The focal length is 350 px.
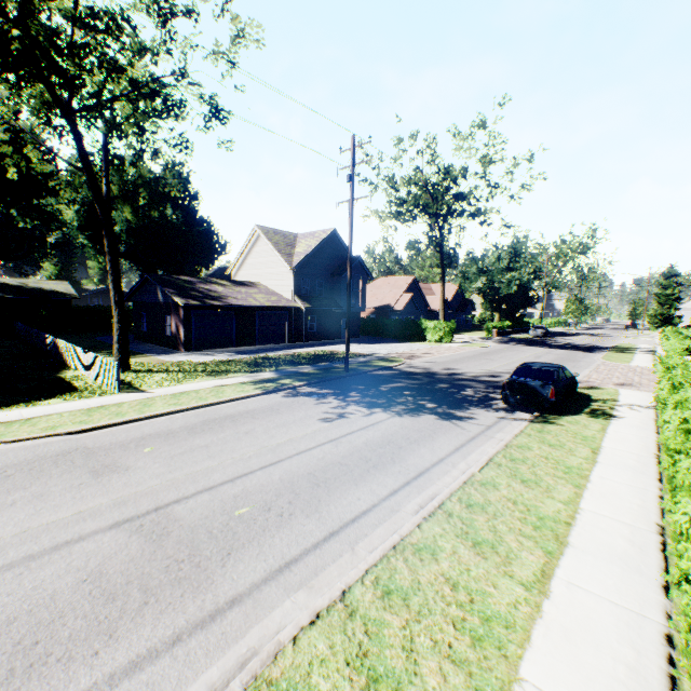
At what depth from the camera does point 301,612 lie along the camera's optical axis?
13.8 feet

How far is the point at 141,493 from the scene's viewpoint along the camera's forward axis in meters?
6.63

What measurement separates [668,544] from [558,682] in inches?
133

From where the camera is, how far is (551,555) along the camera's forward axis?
5141 mm

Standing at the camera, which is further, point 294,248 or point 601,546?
point 294,248

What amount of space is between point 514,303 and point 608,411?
152ft

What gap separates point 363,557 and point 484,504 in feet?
8.68

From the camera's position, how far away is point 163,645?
3746 mm

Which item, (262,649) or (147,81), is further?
(147,81)

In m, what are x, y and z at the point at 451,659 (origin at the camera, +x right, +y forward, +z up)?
(1.10, 3.58, -3.25)

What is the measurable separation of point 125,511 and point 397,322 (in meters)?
34.8

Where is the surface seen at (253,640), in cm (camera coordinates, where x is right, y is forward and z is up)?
(-103, 384, -328)

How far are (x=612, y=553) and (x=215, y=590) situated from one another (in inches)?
228

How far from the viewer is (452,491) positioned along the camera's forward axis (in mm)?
6844

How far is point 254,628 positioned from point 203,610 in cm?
71

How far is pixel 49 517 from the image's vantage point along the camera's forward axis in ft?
19.1

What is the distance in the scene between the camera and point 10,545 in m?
5.14

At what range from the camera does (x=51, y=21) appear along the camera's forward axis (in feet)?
37.4

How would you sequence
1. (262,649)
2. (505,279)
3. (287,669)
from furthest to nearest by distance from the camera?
(505,279)
(262,649)
(287,669)

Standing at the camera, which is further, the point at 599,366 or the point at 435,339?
the point at 435,339

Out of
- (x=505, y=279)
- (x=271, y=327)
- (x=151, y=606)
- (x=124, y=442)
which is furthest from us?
(x=505, y=279)

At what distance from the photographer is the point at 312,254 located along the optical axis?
3338 cm

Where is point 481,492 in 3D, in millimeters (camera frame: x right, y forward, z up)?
(2679, 6832, -2914)
